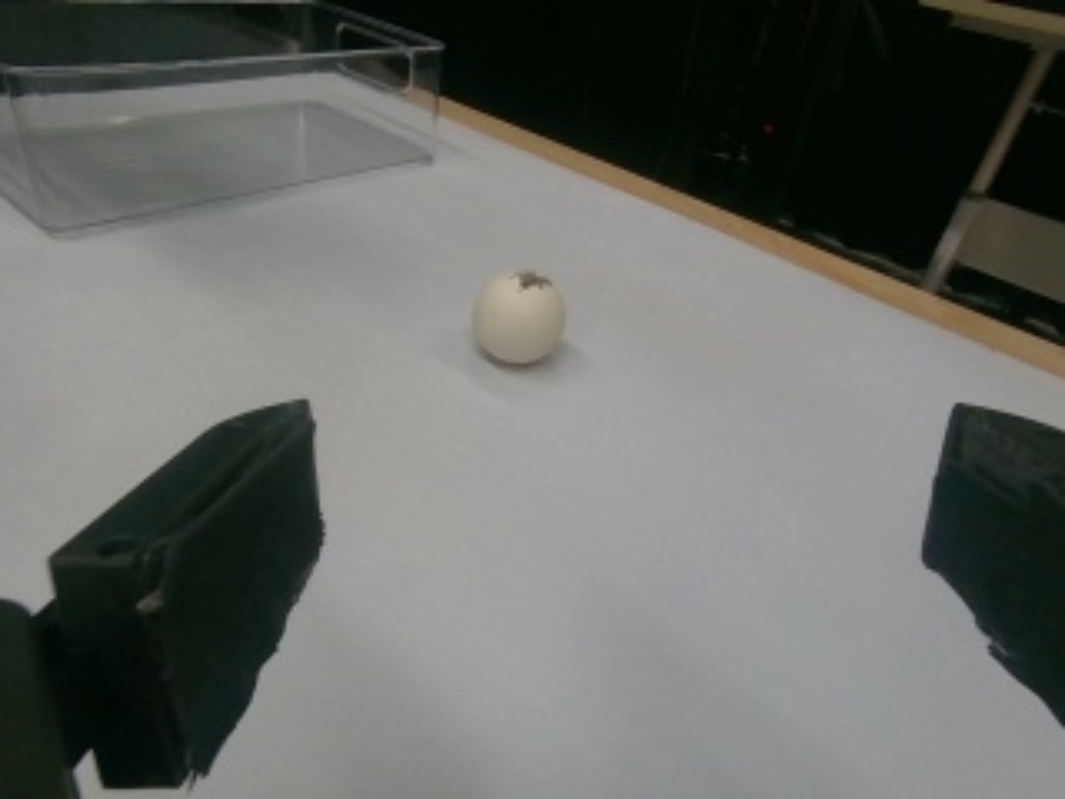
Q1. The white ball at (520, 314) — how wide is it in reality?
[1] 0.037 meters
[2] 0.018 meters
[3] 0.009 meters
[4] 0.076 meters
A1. 1

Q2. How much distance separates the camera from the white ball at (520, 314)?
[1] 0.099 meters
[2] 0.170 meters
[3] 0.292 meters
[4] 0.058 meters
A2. 3

